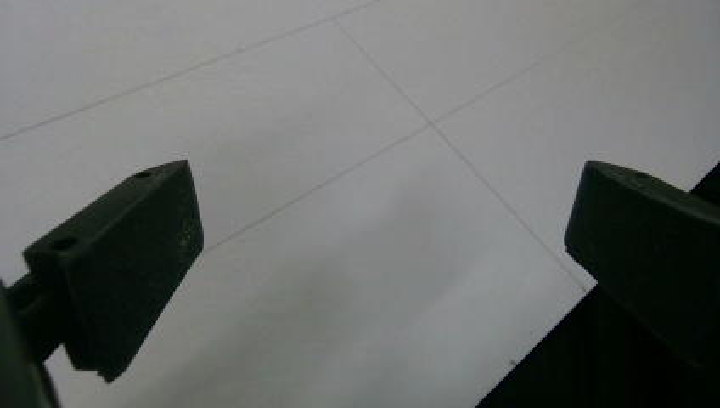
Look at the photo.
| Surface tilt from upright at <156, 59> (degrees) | 90° |
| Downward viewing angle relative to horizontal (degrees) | 63° |
